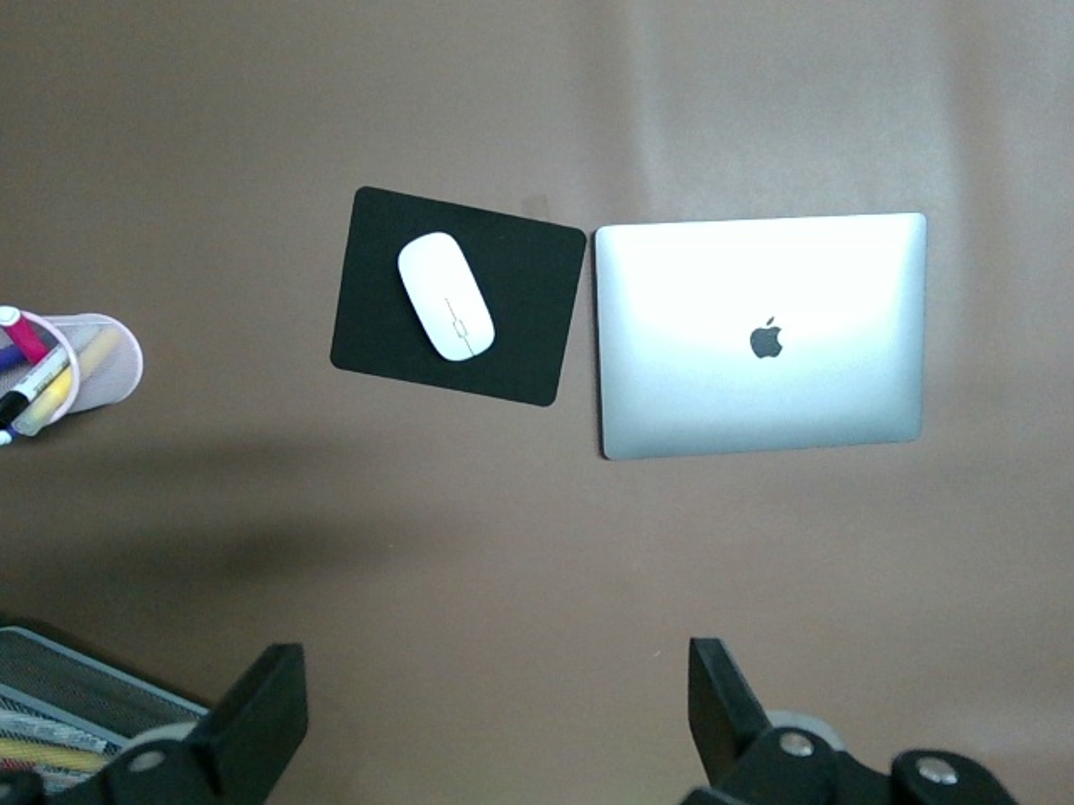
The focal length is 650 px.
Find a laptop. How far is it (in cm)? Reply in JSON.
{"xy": [750, 334], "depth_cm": 59.2}
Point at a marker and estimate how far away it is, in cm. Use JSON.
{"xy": [12, 322], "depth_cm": 47.1}
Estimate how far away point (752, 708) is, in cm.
11.7
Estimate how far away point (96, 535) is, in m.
0.598
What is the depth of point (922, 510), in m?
0.630
